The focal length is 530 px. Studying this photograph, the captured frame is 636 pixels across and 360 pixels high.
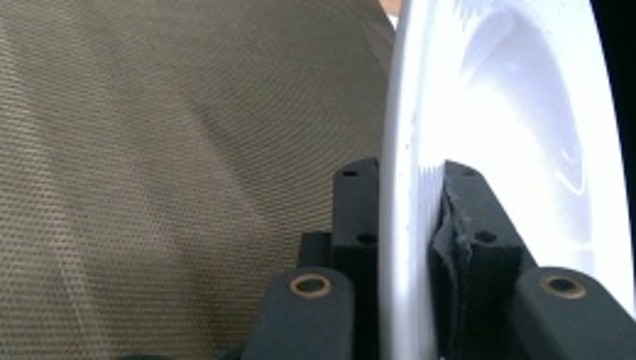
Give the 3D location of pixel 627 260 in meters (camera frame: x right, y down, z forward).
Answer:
(0.124, 0.032, 0.204)

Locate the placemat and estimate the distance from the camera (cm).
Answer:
[77, 150], 19.4 cm

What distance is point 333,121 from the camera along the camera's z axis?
0.32 m

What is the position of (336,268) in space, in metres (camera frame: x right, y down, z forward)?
(0.003, 0.014, 0.083)

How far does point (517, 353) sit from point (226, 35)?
0.816ft

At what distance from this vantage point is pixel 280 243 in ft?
0.79

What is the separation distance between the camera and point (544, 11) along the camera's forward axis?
0.18 metres

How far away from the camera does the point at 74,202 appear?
0.605 feet

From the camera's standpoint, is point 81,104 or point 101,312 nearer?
point 101,312

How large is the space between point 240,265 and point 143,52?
104 mm

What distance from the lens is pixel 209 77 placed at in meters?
0.26

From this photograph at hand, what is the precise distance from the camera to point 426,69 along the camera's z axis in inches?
3.28

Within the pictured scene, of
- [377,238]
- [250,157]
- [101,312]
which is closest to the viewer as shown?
[377,238]

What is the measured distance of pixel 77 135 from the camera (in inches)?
7.75

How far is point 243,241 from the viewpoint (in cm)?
22.6

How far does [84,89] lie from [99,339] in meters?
0.10

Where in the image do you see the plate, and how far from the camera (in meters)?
(517, 89), 0.194 meters

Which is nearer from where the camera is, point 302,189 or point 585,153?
point 585,153
